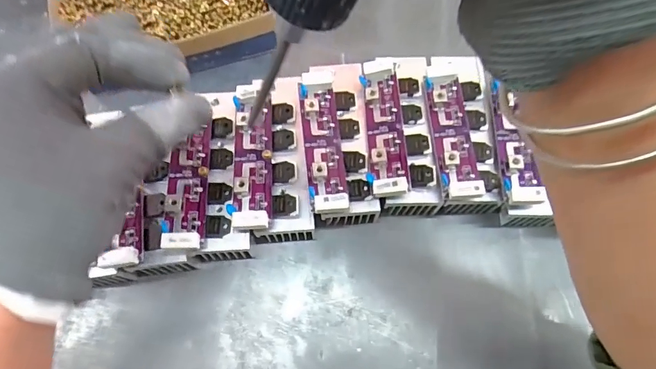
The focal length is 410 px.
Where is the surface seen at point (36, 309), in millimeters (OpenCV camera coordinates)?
(-117, 50, 164)

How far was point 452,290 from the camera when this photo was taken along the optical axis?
30.1cm

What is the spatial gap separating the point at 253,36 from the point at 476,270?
259mm

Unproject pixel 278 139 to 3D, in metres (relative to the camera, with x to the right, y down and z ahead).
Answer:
(-0.036, -0.033, 0.300)

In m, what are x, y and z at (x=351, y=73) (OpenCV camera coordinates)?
(0.018, -0.087, 0.324)

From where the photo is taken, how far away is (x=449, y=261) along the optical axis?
0.308 meters

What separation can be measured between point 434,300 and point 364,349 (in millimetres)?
61

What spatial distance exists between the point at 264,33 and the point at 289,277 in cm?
20.3

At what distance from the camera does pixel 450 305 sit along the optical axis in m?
0.298

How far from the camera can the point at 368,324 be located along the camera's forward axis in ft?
0.953

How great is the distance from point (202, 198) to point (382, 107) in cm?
14.5

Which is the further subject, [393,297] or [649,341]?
[393,297]

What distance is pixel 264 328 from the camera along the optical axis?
292 mm

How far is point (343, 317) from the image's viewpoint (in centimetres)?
29.2

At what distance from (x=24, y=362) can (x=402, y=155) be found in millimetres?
238

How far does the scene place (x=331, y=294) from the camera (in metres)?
0.298

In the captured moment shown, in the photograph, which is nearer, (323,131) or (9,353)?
(9,353)

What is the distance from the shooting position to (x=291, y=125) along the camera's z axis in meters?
0.305

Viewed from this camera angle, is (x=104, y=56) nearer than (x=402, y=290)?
Yes

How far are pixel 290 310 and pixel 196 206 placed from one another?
0.099 metres

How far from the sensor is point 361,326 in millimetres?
290
